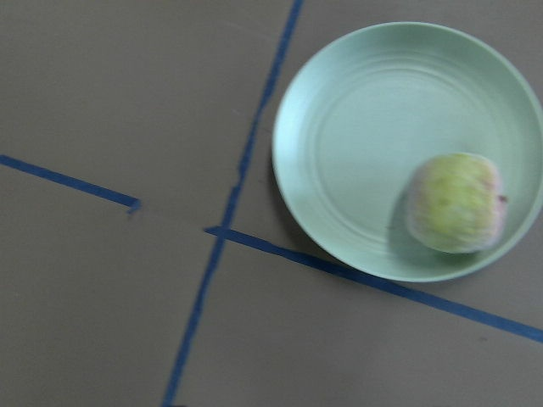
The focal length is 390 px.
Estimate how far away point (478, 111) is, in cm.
35.4
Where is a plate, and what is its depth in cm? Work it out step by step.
Position in the image: (396, 95)
Opposite edges: (408, 22), (408, 281)
Size in pixels = 281 - 22 = 259 px
True size ≈ 22.9 cm
Distance = focal length · true size / size in pixels = 390 · 22.9 / 259 = 34.5 cm
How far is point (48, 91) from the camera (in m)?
0.423
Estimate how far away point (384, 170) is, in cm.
36.0
